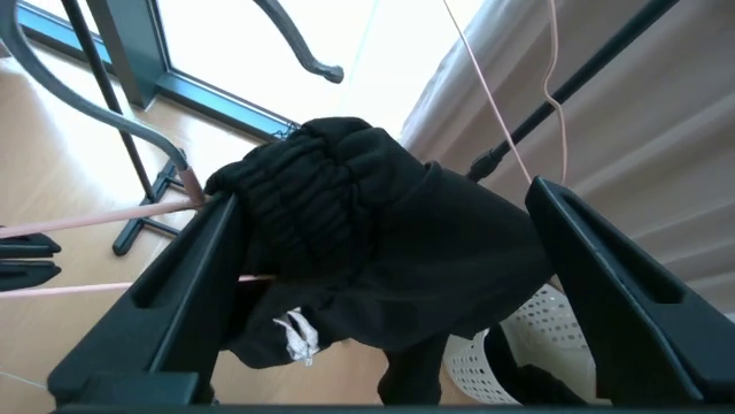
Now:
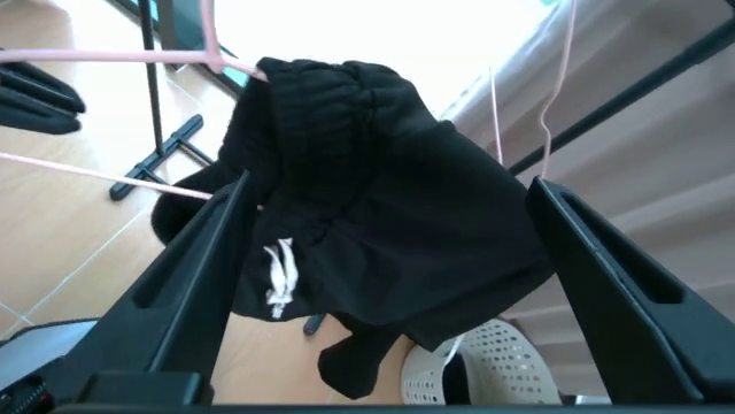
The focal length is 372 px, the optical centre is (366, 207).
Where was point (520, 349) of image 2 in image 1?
[554, 300]
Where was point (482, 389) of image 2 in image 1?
[524, 345]
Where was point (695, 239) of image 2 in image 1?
[711, 158]
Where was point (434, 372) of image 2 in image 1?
[475, 345]
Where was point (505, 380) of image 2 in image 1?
[545, 332]
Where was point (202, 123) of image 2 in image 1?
[184, 155]
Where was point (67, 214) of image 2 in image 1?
[76, 281]
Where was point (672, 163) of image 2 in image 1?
[674, 88]
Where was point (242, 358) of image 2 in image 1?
[286, 376]
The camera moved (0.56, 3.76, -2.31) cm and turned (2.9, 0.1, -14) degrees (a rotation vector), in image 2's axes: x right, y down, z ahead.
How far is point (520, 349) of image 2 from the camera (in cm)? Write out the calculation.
Same point in image 1: (554, 300)
Lens distortion: small
With the camera's turn undone = (554, 300) rotated by (-2.9, -0.1, 14) degrees = (526, 364)
Parallax in y = 364 - 349 = 15 px
Pixels from centre = 364 - 207 = 157 px
Depth = (focal length · move down - pixels from centre · move ahead) / parallax = (372 · 3.76 - 157 · (-2.31)) / 15 = (1398.72 - (-362.67)) / 15 = 1761.39 / 15 = 117.4 cm
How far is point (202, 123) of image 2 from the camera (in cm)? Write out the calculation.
Same point in image 1: (184, 155)
Lens distortion: small
With the camera's turn undone = (184, 155) rotated by (-2.9, -0.1, 14) degrees = (200, 132)
Parallax in y = 132 - 123 = 9 px, too small to triangulate
Estimated depth ≈ 133.5 cm
